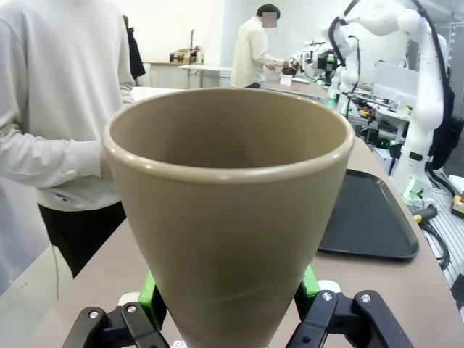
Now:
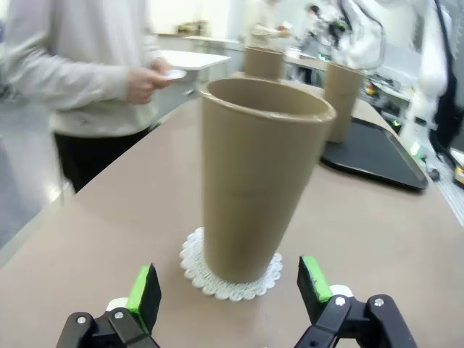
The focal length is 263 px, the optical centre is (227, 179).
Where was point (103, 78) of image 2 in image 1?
[75, 158]
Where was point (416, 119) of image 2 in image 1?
[412, 154]
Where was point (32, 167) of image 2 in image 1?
[30, 207]
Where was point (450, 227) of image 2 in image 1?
[438, 300]
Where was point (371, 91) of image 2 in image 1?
[366, 113]
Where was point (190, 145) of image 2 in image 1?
hidden
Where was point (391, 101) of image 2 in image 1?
[388, 120]
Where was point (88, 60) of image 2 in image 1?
[60, 133]
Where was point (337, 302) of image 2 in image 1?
on the gripper
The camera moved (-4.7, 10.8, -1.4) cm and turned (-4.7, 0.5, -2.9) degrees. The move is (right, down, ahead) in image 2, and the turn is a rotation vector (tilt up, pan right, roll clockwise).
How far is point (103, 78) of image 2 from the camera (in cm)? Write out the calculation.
In image 1: (75, 158)
Lens distortion: too large to triangulate
Depth by eye ≈ 46.4 cm
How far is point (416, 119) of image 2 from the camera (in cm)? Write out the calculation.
In image 1: (412, 154)
Lens distortion: too large to triangulate
Depth by eye ≈ 80.2 cm
